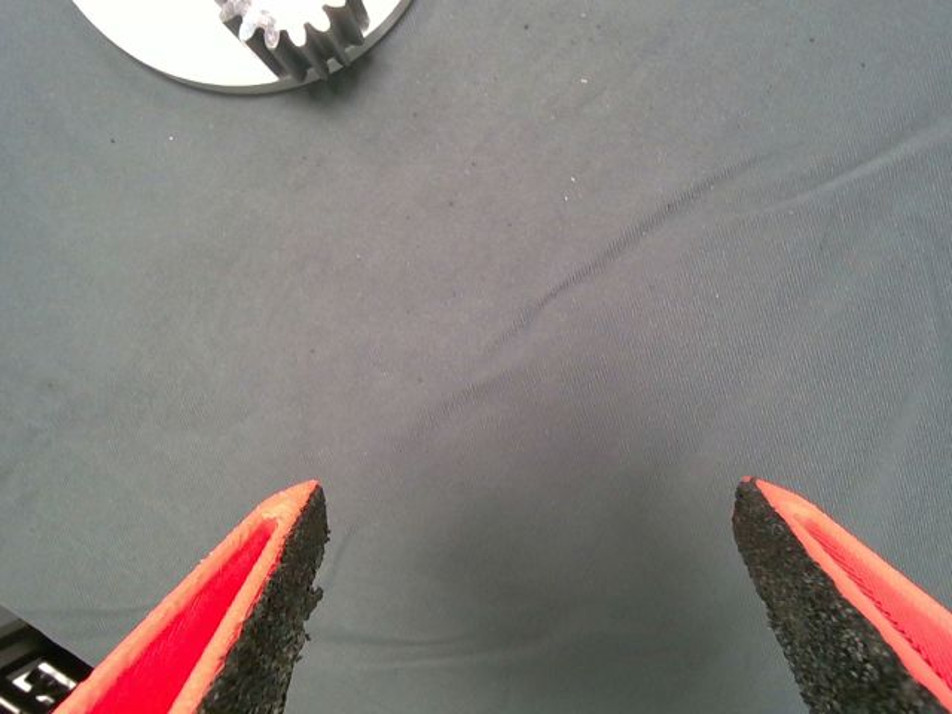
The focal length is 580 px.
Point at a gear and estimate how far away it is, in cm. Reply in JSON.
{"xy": [299, 37], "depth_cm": 16.8}
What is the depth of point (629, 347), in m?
0.203
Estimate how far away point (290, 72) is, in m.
0.183
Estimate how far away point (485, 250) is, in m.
0.201
